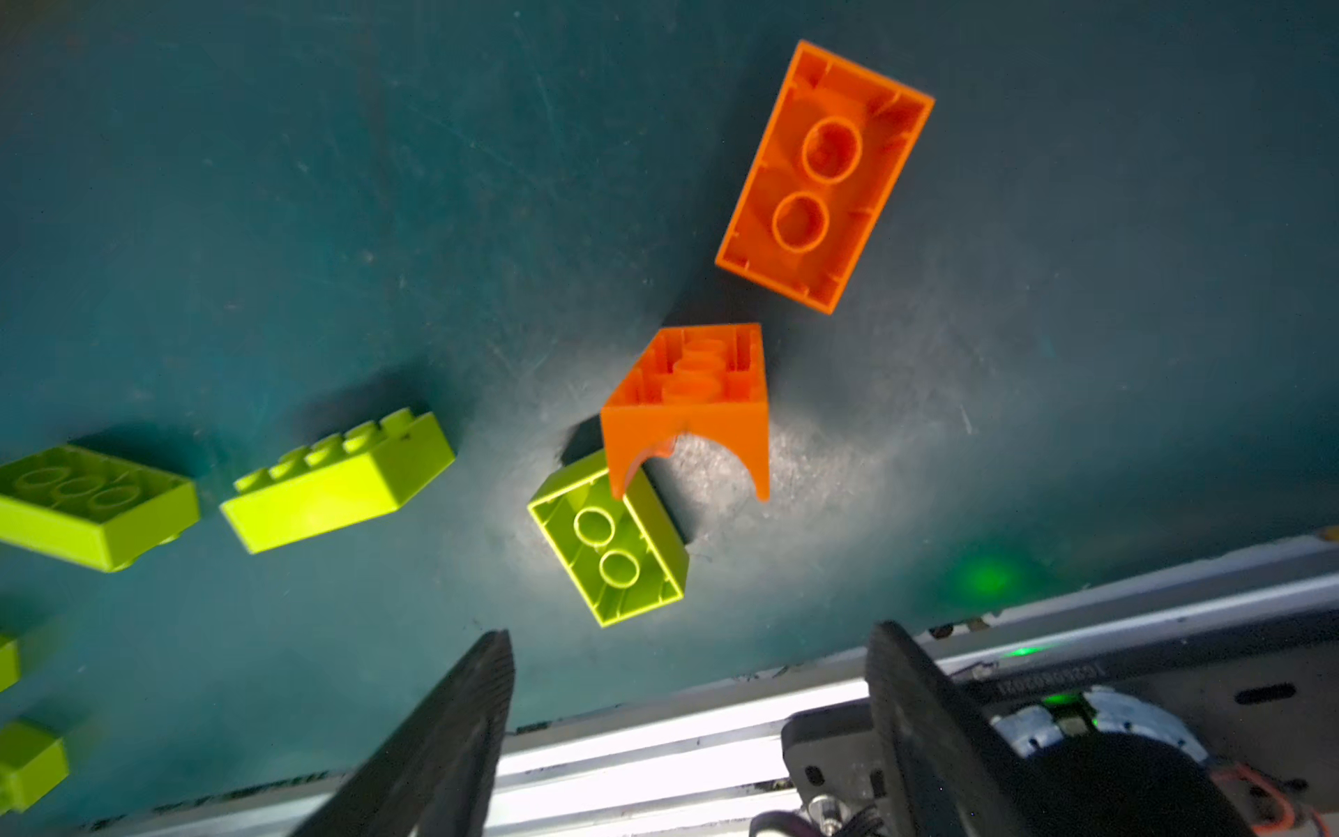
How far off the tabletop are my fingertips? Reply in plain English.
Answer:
To bring its tips level with the tabletop, the hand must descend 0.073m.
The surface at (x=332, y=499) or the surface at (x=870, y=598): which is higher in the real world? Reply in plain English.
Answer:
Of the surface at (x=332, y=499) and the surface at (x=870, y=598), the surface at (x=332, y=499) is higher.
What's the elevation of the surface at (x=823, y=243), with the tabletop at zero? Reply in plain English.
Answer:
Measured up from the tabletop, the surface at (x=823, y=243) is at 0.018m.
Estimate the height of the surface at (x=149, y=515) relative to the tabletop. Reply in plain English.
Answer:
The surface at (x=149, y=515) is 0.016m above the tabletop.
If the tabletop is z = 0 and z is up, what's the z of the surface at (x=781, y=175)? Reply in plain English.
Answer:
Relative to the tabletop, the height of the surface at (x=781, y=175) is 0.018m.
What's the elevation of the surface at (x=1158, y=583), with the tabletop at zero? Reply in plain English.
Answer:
The surface at (x=1158, y=583) is 0.000m above the tabletop.
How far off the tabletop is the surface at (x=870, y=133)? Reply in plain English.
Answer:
Measured up from the tabletop, the surface at (x=870, y=133) is at 0.017m.
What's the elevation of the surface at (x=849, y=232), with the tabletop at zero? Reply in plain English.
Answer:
Relative to the tabletop, the height of the surface at (x=849, y=232) is 0.019m.
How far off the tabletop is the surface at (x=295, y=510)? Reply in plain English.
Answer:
Relative to the tabletop, the height of the surface at (x=295, y=510) is 0.033m.
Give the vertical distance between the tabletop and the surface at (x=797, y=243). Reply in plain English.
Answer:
The surface at (x=797, y=243) is 0.018m above the tabletop.
